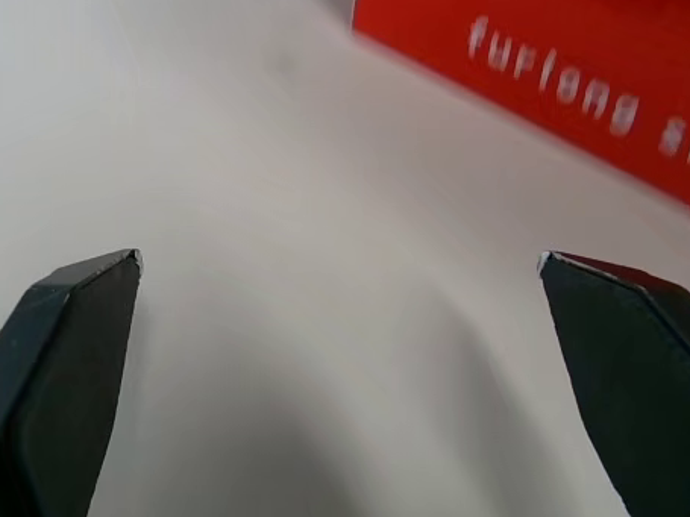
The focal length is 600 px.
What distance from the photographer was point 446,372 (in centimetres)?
12.2

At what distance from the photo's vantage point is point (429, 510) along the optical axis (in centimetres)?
10.3

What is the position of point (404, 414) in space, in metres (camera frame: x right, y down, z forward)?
(0.011, 0.029, 0.114)

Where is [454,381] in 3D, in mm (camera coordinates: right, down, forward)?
(21, 24, 121)

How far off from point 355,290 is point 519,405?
4.0cm

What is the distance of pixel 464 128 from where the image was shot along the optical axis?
18.1 cm

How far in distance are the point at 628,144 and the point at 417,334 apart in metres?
0.095

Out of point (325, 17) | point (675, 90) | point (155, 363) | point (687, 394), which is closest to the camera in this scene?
point (687, 394)

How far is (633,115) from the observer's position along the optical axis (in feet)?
0.558

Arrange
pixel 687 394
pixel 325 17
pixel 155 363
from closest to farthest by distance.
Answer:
1. pixel 687 394
2. pixel 155 363
3. pixel 325 17

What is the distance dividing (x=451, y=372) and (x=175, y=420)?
0.055 meters

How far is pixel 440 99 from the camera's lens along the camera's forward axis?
0.190 metres

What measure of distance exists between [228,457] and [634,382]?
62 millimetres

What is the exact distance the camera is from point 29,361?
0.062 meters

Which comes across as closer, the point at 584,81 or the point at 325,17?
the point at 584,81

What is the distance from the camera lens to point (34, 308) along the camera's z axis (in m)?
0.070

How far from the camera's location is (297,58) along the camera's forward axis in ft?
0.630

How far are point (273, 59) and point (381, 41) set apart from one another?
4.3 centimetres

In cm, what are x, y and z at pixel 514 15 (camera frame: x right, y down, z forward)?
(4.9, -7.0, 17.4)

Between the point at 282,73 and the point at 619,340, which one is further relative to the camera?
the point at 282,73

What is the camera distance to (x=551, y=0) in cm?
16.5

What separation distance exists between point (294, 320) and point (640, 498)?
0.221 feet
